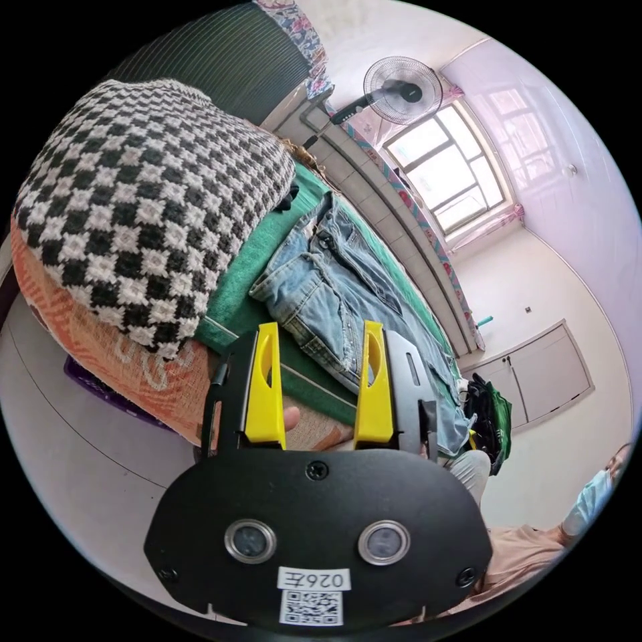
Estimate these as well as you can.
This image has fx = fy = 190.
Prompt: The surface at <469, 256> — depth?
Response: About 3.32 meters.

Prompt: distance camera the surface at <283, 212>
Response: About 0.33 meters.

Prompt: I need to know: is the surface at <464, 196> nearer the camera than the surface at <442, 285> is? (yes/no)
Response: No.

